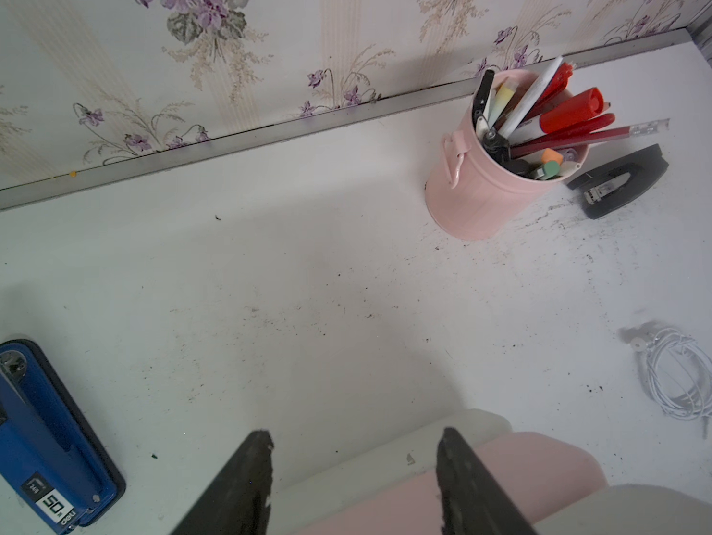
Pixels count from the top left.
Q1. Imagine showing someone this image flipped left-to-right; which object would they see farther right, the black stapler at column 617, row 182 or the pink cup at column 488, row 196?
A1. The pink cup

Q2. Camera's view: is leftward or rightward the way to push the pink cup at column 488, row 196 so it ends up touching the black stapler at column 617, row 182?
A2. Rightward

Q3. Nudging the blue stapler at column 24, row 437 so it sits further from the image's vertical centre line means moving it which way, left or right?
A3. Left

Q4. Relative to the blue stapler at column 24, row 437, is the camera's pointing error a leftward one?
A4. No

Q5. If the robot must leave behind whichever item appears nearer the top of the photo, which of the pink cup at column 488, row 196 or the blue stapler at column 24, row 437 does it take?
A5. The blue stapler

